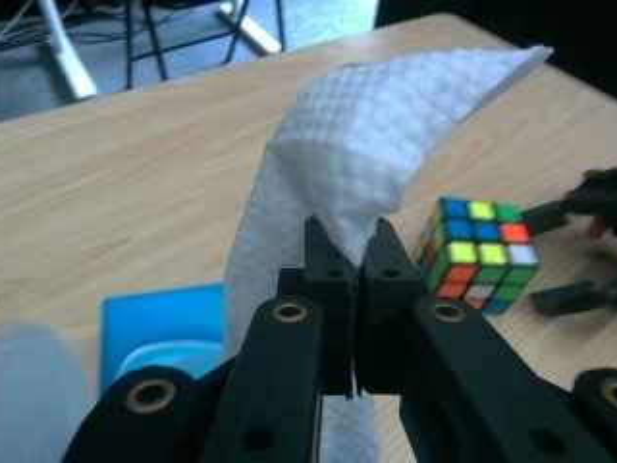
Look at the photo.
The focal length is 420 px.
Determine whether point column 110, row 116 is positioned farther from the camera than the white wet wipe at column 378, row 136. Write 1 for yes and 0 for no. -> 1
From where this photo was taken, how far away is the cube at column 477, row 255 in cm? -> 25.6
Give me the range from the camera to point column 31, row 20. (in cm) -> 176.3
how far away is point column 20, row 39 from the camera in this shot
(in cm) -> 165.7
